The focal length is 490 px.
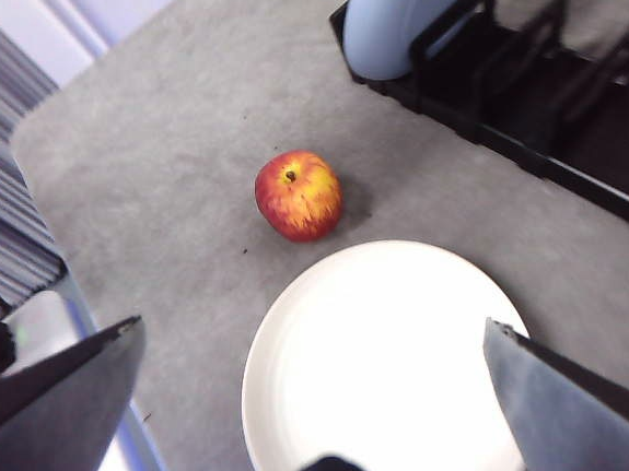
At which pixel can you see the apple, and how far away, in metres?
[299,196], 0.389 metres

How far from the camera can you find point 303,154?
41.0 cm

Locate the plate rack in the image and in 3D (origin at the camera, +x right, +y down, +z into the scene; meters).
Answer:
(580, 116), at (0.205, -0.092, 0.378)

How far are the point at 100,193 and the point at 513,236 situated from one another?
0.45 m

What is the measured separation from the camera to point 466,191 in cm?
40.8

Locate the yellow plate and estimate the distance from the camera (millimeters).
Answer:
(383, 356), 361 millimeters

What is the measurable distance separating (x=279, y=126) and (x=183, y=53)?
23.7cm

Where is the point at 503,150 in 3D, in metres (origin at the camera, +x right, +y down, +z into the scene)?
(0.156, -0.071, 0.405)

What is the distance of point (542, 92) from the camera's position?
1.357ft

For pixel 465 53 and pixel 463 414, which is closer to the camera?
pixel 463 414

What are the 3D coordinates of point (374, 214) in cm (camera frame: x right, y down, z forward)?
(5.3, -1.8, 43.0)

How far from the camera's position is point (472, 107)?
432 mm

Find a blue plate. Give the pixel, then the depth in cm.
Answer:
[405,12], 36.8 cm

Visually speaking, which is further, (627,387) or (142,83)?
(142,83)

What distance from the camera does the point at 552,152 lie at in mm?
371

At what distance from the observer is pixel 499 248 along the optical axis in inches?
14.69

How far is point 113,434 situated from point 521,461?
0.25m

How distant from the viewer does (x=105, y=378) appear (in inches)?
4.24

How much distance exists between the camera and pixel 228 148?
1.776ft

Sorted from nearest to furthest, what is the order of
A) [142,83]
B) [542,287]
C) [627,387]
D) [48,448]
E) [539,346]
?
[48,448]
[539,346]
[627,387]
[542,287]
[142,83]

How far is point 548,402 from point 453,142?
1.187 feet
